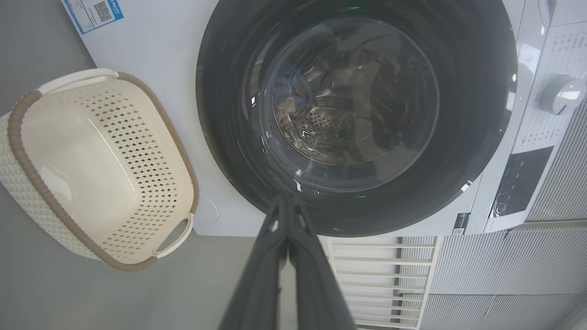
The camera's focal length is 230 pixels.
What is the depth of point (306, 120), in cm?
41.2
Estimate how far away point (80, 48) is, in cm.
39.5
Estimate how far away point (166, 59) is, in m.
0.371
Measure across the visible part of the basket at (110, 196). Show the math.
Actual span: about 28.4 cm
Edge pixels: (47, 83), (148, 264)
Span in the image = sqrt((148 - 47)^2 + (264 - 83)^2) = 207 px
